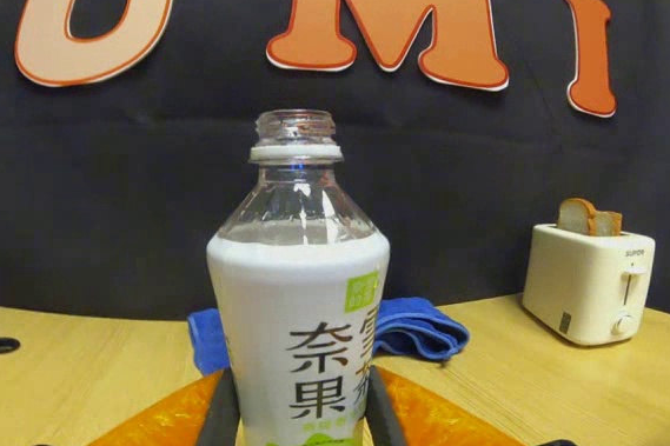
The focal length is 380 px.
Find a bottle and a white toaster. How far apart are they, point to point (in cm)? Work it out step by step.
Bottle: pixel (300, 252), depth ~ 9.7 cm
White toaster: pixel (588, 270), depth ~ 37.1 cm
Gap across the image ~ 37.9 cm
Depth gap = 37.1 - 9.7 = 27.4 cm
Distance = sqrt(gap across the image**2 + depth gap**2) = sqrt(37.9**2 + 27.4**2) = 46.8 cm
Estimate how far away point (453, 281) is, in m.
0.567
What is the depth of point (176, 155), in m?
0.465
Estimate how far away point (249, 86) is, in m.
0.459
